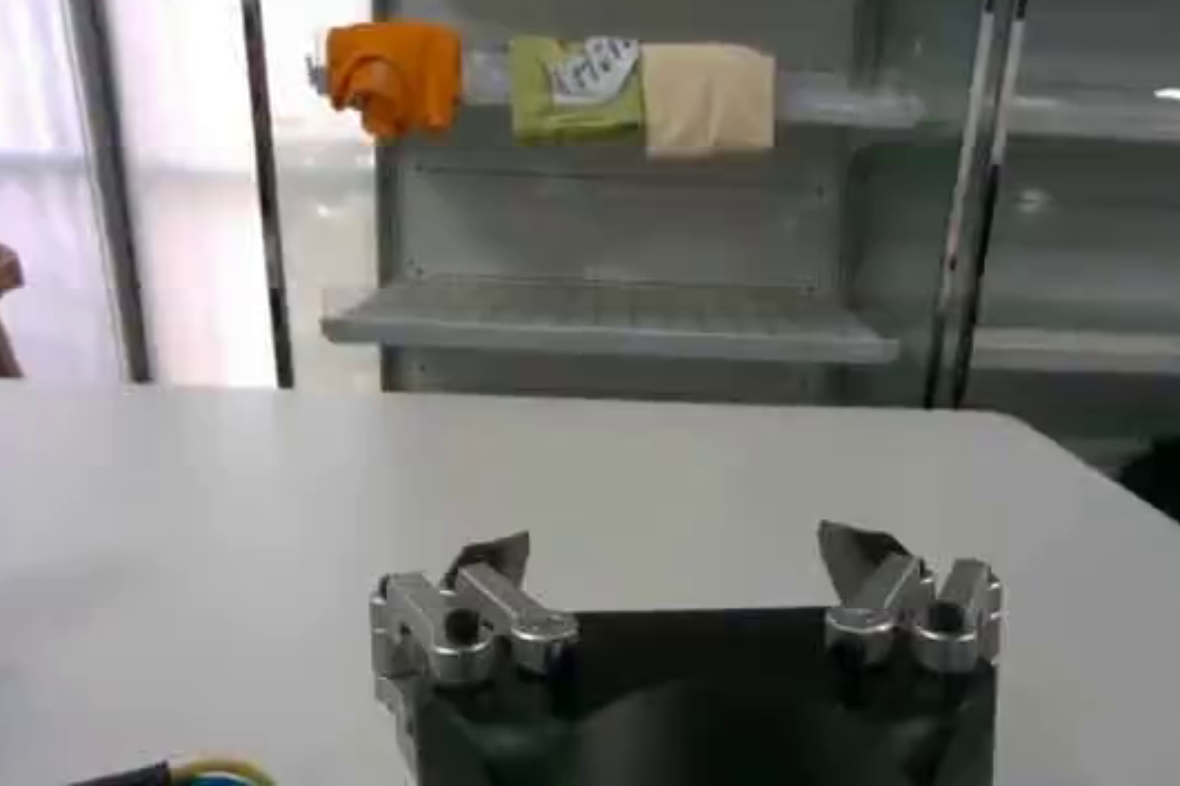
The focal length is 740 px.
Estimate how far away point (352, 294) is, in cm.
127.3
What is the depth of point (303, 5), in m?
1.526
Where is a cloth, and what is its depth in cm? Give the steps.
Location: (394, 61)
Endpoints: (327, 81), (461, 81)
Size in pixels = 461 - 327 = 134 px
Real size ≈ 18.9 cm
Distance = focal length × real size / size in pixels = 740 × 18.9 / 134 = 104.4 cm
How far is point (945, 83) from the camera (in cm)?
104.2
